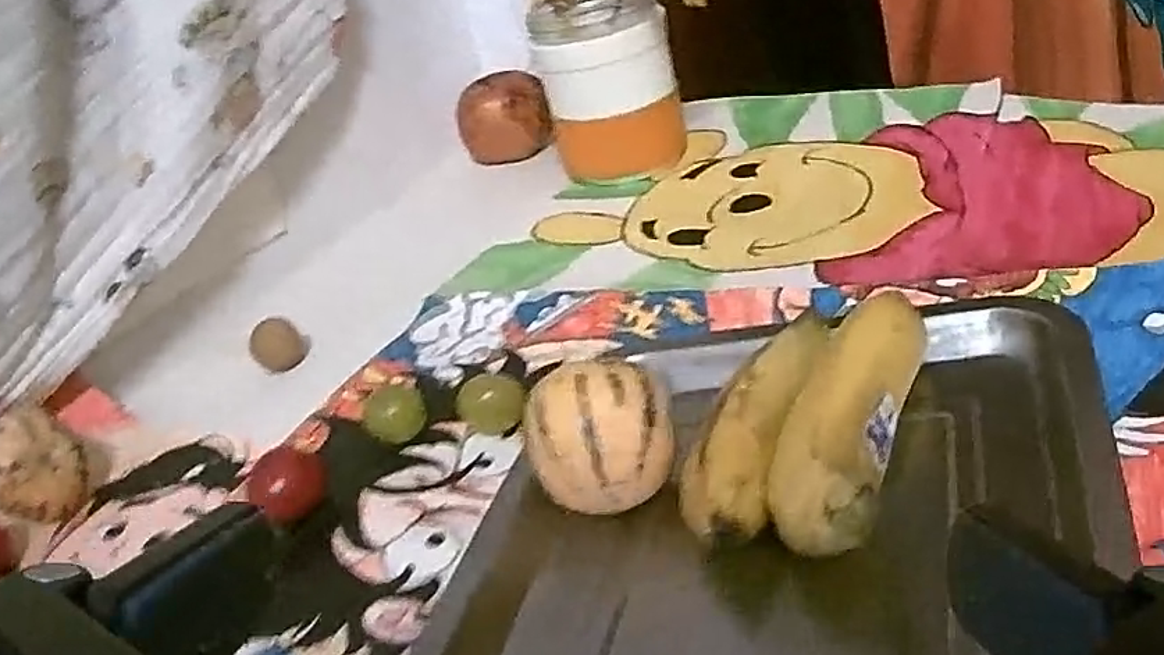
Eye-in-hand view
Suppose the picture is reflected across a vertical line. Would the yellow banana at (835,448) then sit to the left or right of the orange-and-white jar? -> Left
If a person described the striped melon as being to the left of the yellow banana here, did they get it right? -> Yes
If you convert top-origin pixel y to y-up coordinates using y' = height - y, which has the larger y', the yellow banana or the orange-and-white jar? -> The orange-and-white jar
